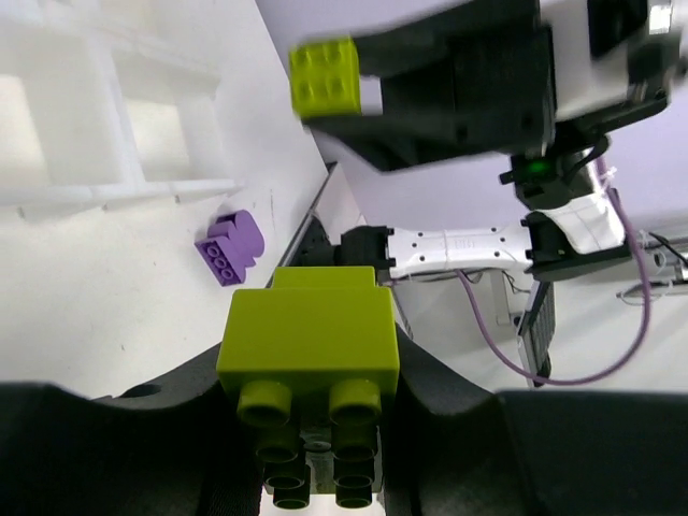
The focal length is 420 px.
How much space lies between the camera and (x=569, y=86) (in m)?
0.213

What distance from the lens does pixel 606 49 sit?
200 mm

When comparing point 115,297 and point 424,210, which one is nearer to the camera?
point 115,297

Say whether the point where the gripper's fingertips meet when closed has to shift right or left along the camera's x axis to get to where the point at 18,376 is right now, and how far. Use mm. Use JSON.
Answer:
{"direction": "left", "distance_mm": 219}

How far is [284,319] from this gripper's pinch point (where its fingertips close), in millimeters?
60

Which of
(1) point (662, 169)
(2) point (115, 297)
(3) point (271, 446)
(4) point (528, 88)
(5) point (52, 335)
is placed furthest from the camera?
(1) point (662, 169)

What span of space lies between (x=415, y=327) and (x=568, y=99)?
42.42 inches

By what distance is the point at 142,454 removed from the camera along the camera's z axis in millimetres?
52

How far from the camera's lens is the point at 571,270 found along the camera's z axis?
51.7 centimetres

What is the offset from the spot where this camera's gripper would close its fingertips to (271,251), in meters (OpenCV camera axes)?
(-0.096, -0.032, 0.456)

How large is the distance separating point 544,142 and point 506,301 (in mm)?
838

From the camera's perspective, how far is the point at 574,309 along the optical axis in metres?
1.077

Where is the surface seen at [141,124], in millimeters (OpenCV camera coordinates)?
(-203, -138, 421)

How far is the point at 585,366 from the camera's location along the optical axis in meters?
1.187

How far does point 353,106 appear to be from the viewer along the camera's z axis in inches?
8.00

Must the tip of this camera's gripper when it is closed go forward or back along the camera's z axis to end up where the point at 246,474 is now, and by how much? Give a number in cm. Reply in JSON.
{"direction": "back", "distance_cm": 5.6}

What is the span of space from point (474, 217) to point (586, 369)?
25.82 inches

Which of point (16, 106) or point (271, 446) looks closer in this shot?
point (271, 446)

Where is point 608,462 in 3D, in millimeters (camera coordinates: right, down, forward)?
(20, 15, 31)

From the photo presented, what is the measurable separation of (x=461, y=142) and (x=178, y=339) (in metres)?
0.339

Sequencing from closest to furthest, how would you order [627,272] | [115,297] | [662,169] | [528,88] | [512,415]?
[512,415] < [528,88] < [115,297] < [662,169] < [627,272]

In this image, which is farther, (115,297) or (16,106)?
(115,297)

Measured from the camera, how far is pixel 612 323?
42.28 inches

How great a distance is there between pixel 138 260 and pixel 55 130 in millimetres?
129

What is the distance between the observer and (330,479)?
11.0cm

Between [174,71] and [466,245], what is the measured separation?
40.1 centimetres

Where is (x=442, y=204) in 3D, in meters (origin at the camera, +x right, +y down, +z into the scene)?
(0.209, -0.117, 0.881)
